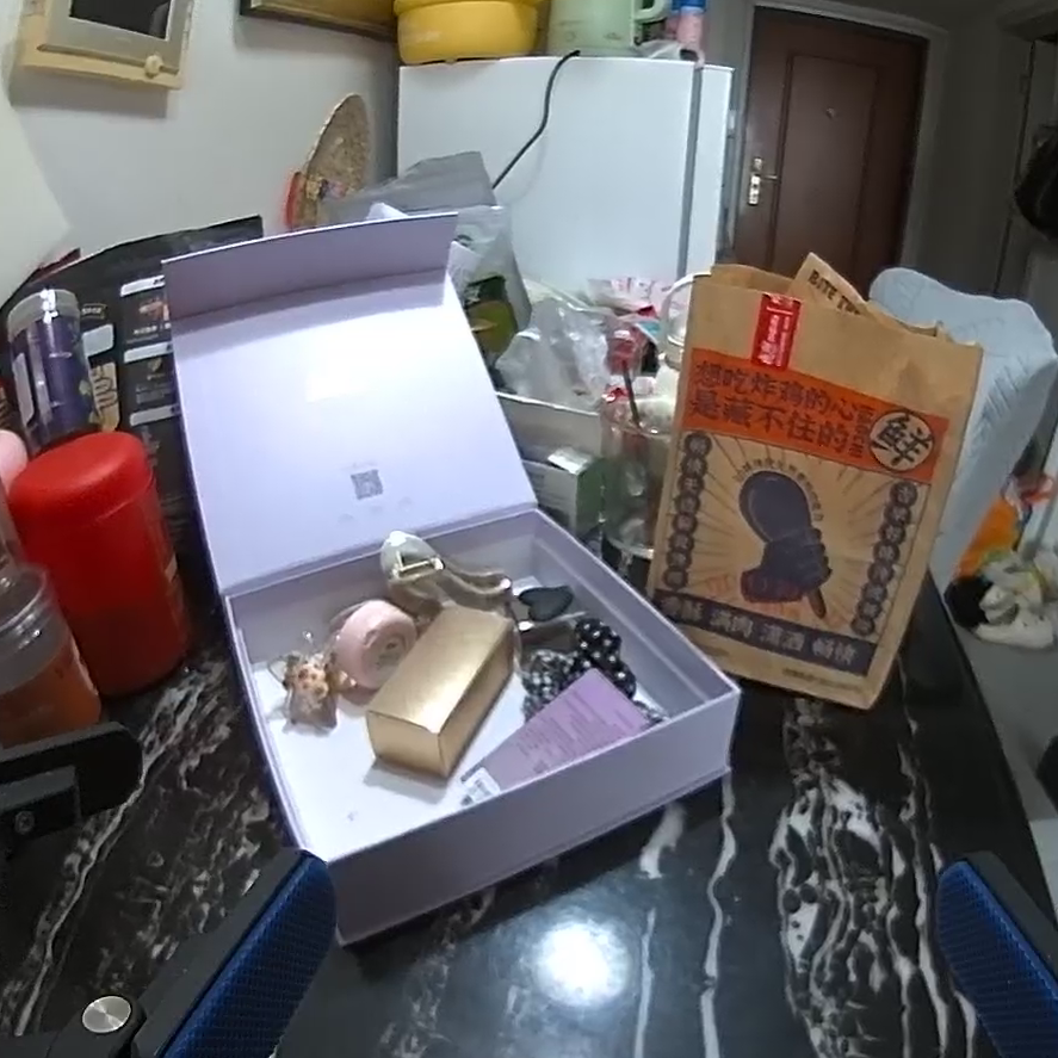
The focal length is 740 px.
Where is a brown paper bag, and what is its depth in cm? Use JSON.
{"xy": [821, 414], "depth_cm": 35.5}
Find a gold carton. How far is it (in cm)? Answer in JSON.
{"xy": [424, 721], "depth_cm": 35.4}
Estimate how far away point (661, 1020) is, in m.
0.280
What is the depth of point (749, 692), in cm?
45.0
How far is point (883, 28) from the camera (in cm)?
258.6
